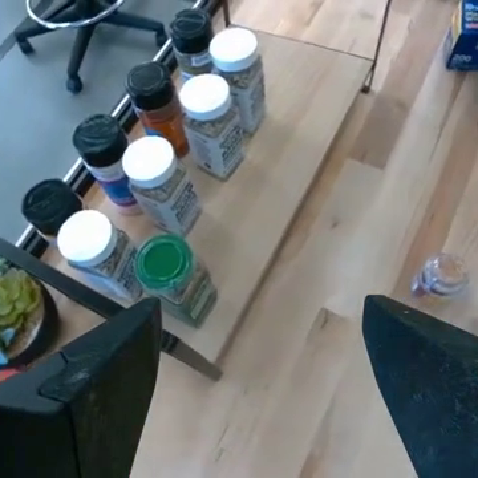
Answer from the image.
Q: Where should a robot be, left or right of the orange jar seen at (x=150, y=86), to push it away from the side edge of the picture it's nearest?
A: left
Q: Scanning the photo from top to bottom, which of the orange jar seen at (x=150, y=86) or the green-capped spice jar seen at (x=173, y=276) would you reach first?
A: the orange jar
